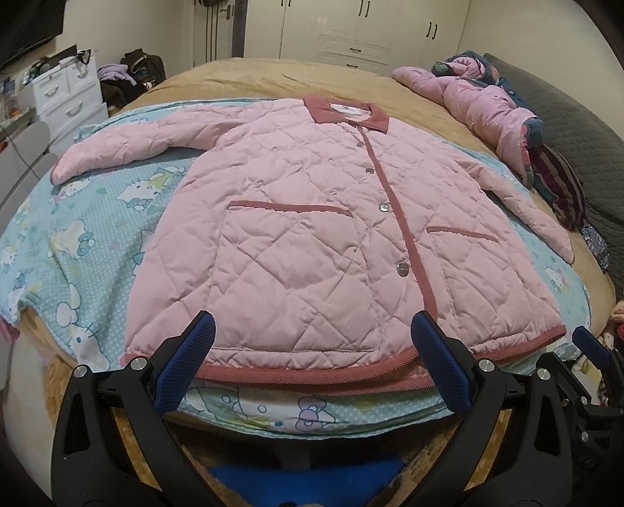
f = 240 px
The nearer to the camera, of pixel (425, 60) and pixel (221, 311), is pixel (221, 311).
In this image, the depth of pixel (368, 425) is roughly 17.9 cm.
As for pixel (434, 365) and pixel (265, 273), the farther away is pixel (265, 273).
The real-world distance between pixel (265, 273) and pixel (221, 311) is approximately 5.1 cm.
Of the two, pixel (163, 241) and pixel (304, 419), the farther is pixel (163, 241).
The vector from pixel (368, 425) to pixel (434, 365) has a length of 15.4 cm.
